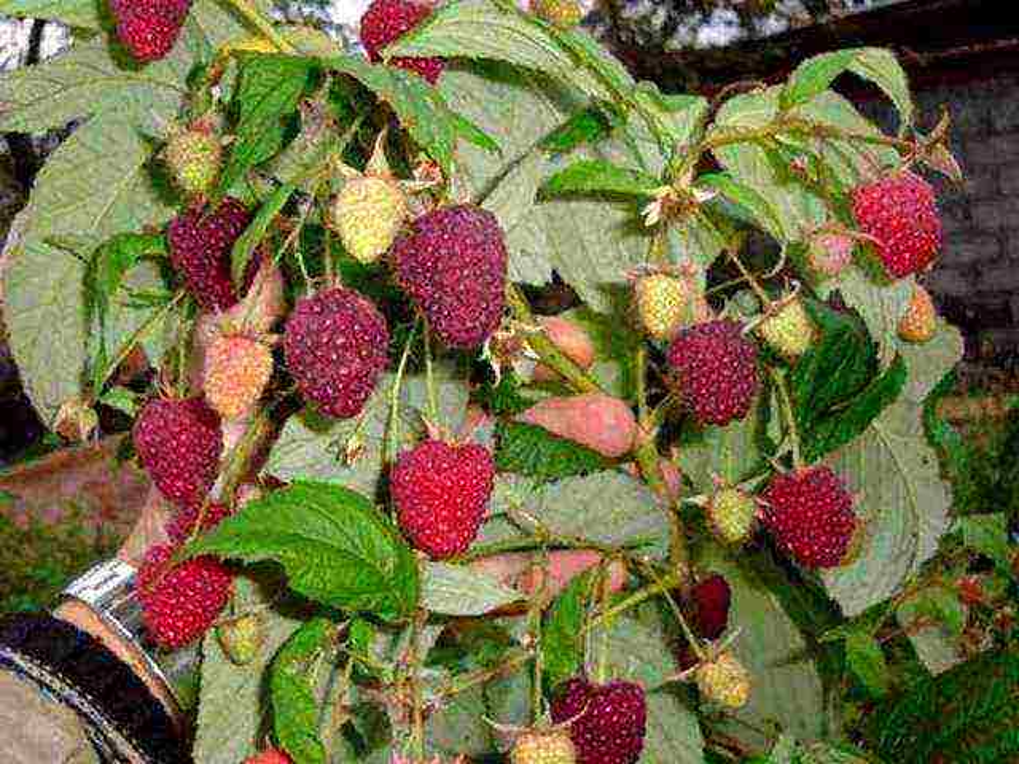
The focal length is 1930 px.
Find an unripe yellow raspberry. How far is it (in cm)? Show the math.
Pixel: (368, 217)
Edge pixels: (360, 261), (376, 177)
Apparent size = √((376 - 360)² + (261 - 177)²) = 86 px
Real size ≈ 1.9 cm
Depth = focal length · real size / apparent size = 1930 · 1.9 / 86 = 42.6 cm
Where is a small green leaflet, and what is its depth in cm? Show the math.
Pixel: (324, 548)
Edge pixels: (230, 518), (417, 580)
Apparent size = √((417 - 230)² + (580 - 518)²) = 197 px
Real size ≈ 4.8 cm
Depth = focal length · real size / apparent size = 1930 · 4.8 / 197 = 47.0 cm
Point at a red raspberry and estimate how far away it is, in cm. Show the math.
Pixel: (443, 495)
Edge pixels: (430, 556), (452, 446)
Apparent size = √((452 - 430)² + (556 - 446)²) = 112 px
Real size ≈ 2.8 cm
Depth = focal length · real size / apparent size = 1930 · 2.8 / 112 = 48.2 cm
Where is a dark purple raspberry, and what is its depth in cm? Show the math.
Pixel: (456, 272)
Edge pixels: (443, 209), (472, 346)
Apparent size = √((472 - 443)² + (346 - 209)²) = 140 px
Real size ≈ 3.1 cm
Depth = focal length · real size / apparent size = 1930 · 3.1 / 140 = 42.7 cm
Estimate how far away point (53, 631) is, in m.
0.675
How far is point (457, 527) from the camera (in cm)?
47.6
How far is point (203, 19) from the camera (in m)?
0.516
